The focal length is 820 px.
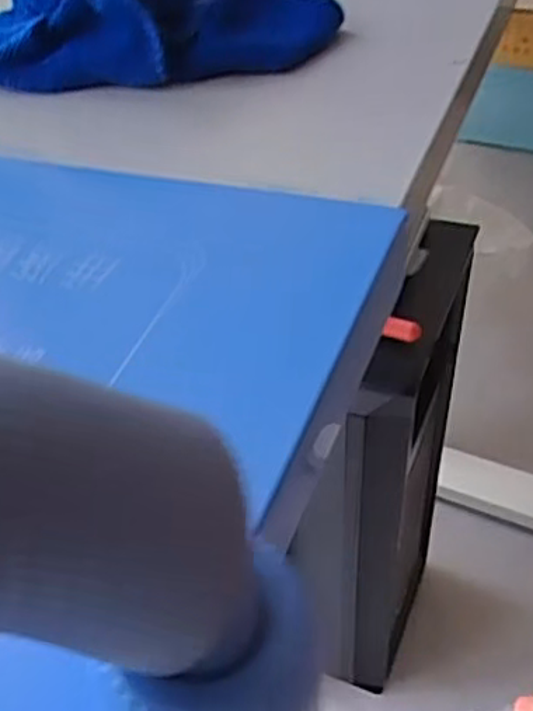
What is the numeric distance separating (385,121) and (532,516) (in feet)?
1.82

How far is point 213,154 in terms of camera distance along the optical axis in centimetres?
60.8

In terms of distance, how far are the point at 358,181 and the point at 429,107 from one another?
0.257 feet

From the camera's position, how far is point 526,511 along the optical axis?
1.00m

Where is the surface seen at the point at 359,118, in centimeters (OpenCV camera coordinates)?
(6.8, -17.8, 63.7)

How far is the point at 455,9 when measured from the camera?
56.4cm

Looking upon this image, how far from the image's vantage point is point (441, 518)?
1.00 m

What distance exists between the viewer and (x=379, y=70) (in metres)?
0.60

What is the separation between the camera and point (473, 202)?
2.545 feet

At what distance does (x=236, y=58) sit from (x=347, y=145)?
329 mm

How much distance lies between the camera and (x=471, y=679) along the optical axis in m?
0.89

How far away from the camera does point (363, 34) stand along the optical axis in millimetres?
570

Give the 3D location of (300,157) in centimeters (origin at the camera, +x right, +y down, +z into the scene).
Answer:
(2.4, -15.1, 64.1)

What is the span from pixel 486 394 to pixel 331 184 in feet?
2.19

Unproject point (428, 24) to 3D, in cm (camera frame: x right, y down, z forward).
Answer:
(10.6, -22.0, 57.1)

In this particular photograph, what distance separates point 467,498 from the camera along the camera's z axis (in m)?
1.00
